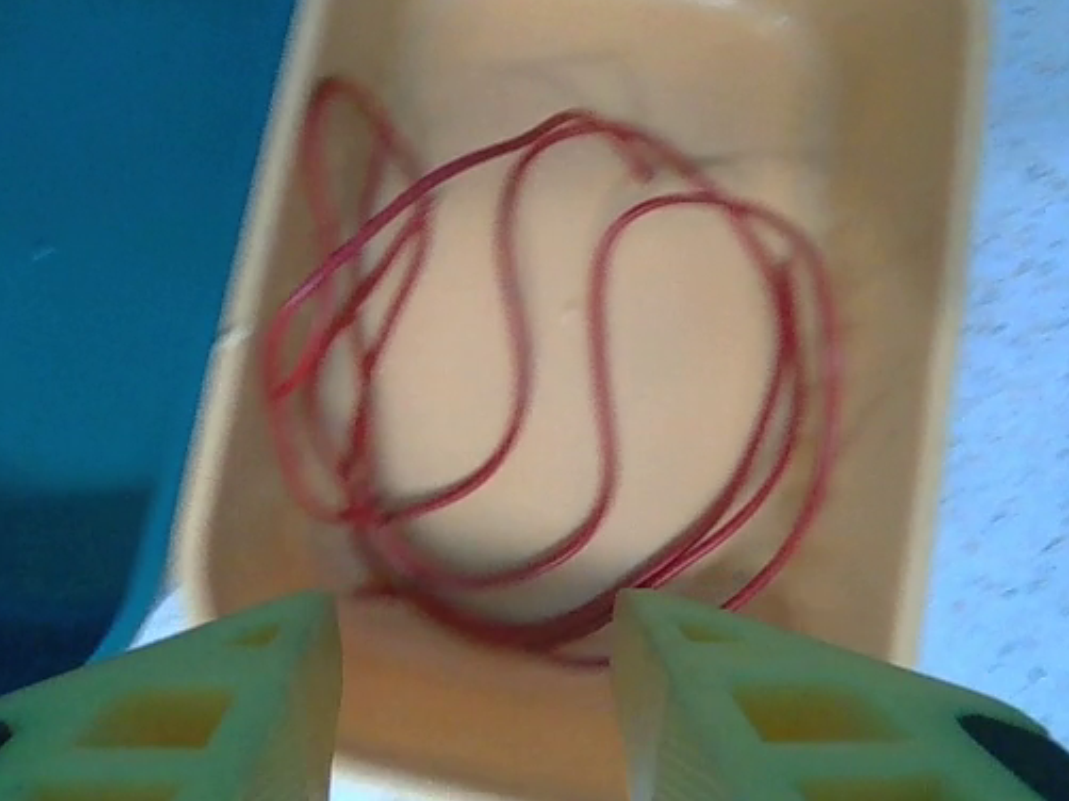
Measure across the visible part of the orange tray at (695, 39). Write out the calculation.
Physical span: about 16.3 cm
Edges: (240, 267), (953, 361)
Span in the image = sqrt((953 - 240)^2 + (361 - 267)^2) = 719 px
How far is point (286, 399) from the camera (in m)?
0.223
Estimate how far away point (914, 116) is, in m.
0.214
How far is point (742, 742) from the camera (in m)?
0.060
